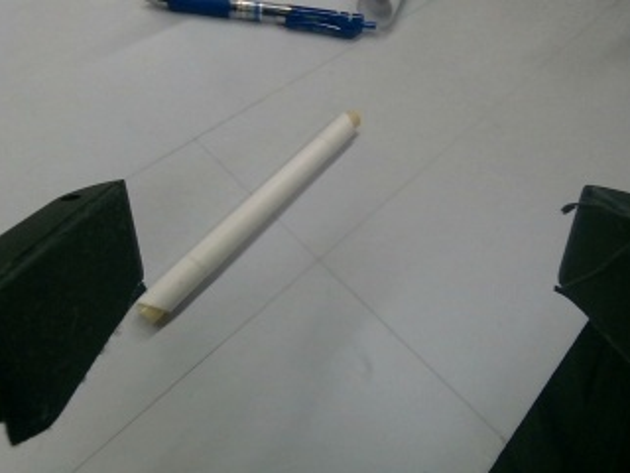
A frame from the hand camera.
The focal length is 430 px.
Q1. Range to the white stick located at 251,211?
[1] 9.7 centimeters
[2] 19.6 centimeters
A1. 2

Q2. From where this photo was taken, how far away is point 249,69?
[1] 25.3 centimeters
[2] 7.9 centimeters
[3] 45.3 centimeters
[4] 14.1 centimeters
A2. 1

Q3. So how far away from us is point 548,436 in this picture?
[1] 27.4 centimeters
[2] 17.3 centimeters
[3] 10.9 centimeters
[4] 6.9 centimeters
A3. 2

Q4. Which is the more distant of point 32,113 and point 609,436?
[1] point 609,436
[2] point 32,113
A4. 2

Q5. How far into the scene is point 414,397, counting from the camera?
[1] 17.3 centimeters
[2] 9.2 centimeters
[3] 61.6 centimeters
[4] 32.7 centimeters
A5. 1

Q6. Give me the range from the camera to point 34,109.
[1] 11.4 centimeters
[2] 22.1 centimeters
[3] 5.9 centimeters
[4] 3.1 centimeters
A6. 2

